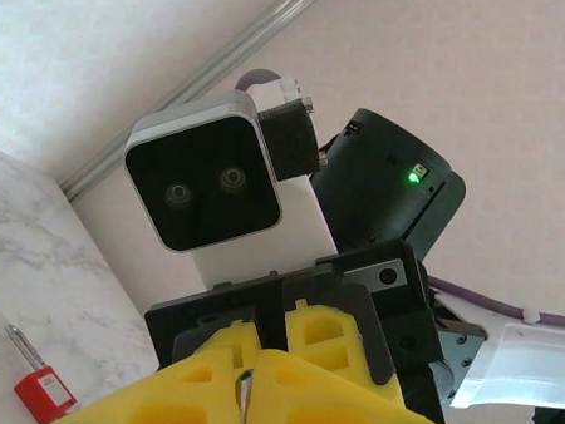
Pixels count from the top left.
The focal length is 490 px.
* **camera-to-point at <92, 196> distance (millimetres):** 944
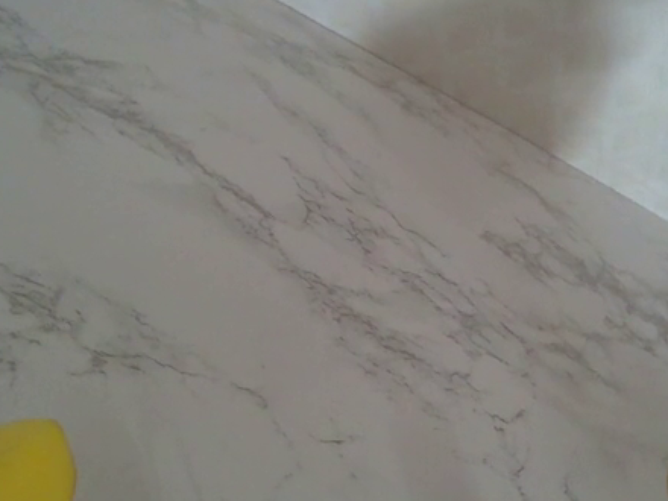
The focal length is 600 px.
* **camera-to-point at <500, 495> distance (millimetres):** 289
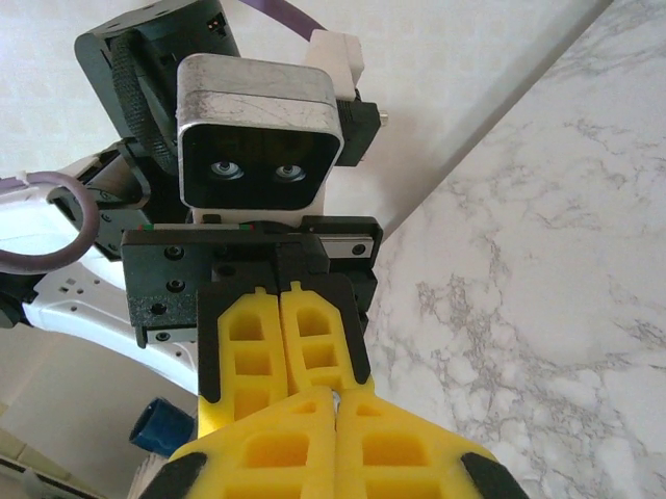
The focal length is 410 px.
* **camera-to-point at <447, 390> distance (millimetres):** 373
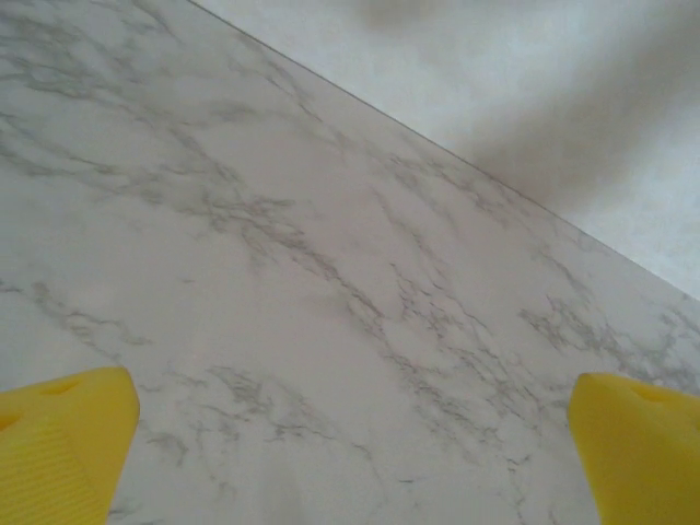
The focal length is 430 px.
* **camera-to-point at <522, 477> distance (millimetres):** 362
